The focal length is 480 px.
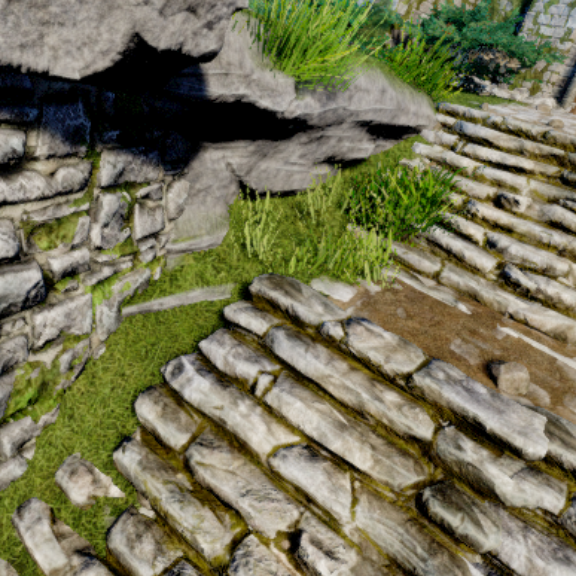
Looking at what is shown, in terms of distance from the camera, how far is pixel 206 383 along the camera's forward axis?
384 cm

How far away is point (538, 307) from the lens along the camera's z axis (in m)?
4.82

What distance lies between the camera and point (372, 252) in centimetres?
509

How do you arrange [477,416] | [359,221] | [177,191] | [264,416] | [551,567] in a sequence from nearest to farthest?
1. [551,567]
2. [477,416]
3. [264,416]
4. [177,191]
5. [359,221]

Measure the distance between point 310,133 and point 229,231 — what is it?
1.35 metres

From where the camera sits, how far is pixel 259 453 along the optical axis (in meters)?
3.51

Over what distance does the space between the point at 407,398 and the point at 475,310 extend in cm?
159

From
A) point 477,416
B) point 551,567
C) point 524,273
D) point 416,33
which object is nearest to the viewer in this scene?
point 551,567

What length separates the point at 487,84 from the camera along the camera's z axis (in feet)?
33.3

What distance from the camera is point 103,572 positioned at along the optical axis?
3036 millimetres

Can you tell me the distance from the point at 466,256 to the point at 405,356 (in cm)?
187

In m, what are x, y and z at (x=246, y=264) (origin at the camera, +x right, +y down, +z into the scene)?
(-0.46, -0.26, 5.01)

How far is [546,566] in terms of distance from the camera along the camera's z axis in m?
2.96

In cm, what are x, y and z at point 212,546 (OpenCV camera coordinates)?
(-49, 165, 304)

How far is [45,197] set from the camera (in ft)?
10.2

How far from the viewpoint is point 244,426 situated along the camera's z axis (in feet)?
11.7

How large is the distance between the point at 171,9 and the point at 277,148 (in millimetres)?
2506

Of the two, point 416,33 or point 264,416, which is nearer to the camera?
point 264,416

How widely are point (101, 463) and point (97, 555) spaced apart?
632 mm

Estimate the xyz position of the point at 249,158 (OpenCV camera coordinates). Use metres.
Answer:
(-0.42, -1.36, 4.93)

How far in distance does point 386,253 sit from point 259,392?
2.24 metres

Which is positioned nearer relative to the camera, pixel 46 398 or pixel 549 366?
pixel 46 398

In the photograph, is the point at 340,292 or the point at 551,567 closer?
the point at 551,567
